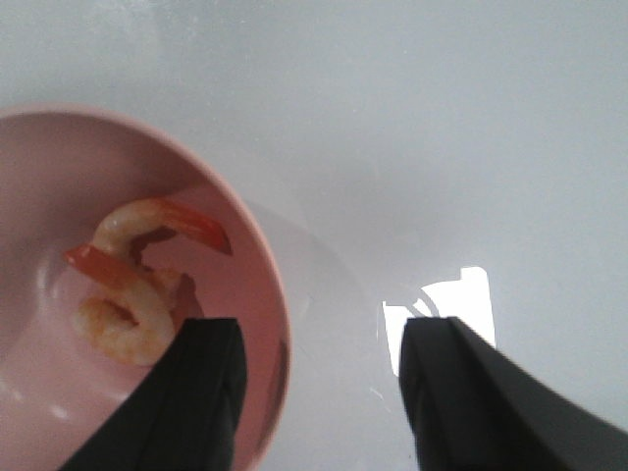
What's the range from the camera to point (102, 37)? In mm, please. 192 mm
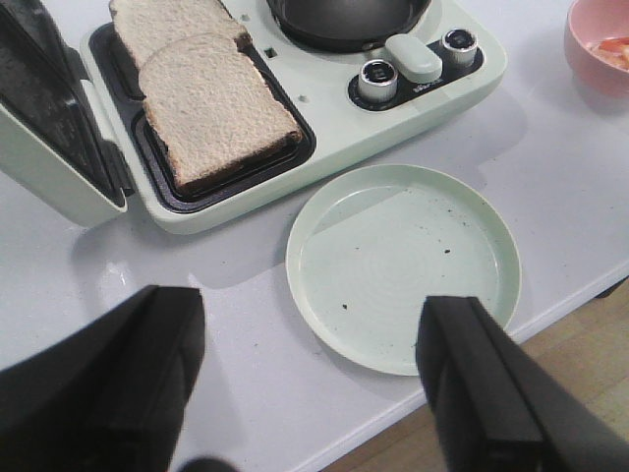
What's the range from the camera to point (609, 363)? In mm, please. 1100 mm
